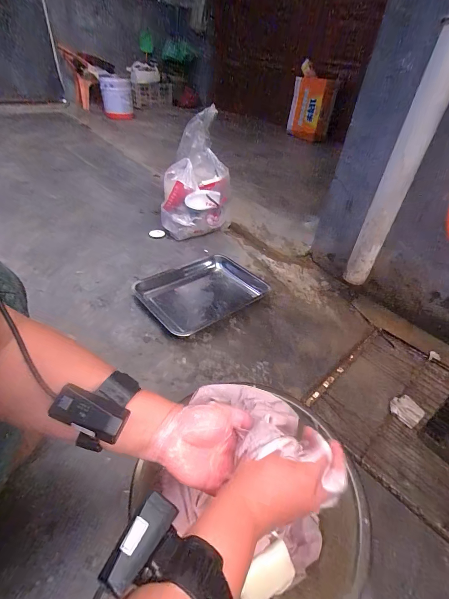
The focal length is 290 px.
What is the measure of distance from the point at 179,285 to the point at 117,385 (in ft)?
2.233

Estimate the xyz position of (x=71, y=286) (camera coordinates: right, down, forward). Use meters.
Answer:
(-0.491, -0.040, 0.934)

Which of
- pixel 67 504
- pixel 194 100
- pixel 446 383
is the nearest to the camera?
pixel 67 504

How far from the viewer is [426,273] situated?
85.3 cm

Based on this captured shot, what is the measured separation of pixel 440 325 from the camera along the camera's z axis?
2.823ft

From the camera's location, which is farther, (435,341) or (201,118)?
(201,118)

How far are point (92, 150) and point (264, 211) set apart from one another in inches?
48.75

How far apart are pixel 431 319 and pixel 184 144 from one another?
1.019 m

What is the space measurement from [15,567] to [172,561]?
0.383m

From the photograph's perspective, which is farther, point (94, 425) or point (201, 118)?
point (201, 118)

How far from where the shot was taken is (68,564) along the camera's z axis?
0.444 metres

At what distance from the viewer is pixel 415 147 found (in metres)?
0.826

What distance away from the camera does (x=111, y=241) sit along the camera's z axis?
3.858 ft

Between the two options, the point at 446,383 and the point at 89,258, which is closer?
the point at 446,383

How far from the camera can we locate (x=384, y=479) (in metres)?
0.570

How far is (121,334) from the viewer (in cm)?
79.8

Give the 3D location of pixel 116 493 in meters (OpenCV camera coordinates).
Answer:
(-0.194, 0.346, 0.522)

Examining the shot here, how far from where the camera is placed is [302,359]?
790 mm

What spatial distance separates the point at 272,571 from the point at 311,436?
0.251 meters

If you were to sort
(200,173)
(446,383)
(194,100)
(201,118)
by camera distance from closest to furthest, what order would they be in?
1. (446,383)
2. (201,118)
3. (200,173)
4. (194,100)

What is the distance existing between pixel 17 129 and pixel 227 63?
1604mm

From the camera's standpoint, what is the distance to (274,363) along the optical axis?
0.773 m

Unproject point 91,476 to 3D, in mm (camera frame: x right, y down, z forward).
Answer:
(-243, 322, 532)
